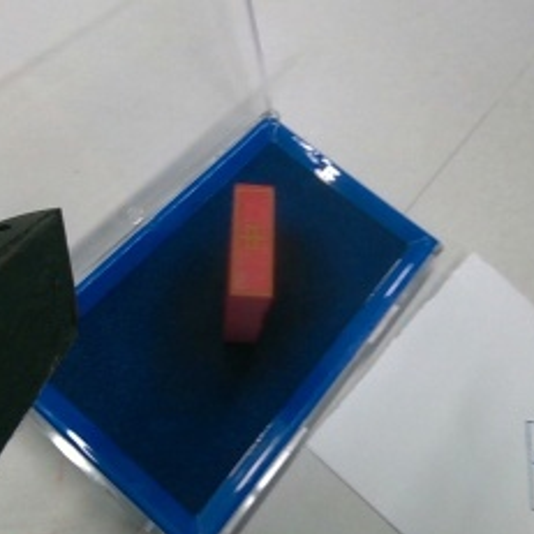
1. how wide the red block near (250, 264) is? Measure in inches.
0.5 inches
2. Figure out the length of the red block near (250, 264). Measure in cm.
4.8 centimetres
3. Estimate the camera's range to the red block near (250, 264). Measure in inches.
5.1 inches
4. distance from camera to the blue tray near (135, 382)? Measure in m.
0.153 metres
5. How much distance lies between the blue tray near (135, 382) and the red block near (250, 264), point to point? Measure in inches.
2.2 inches
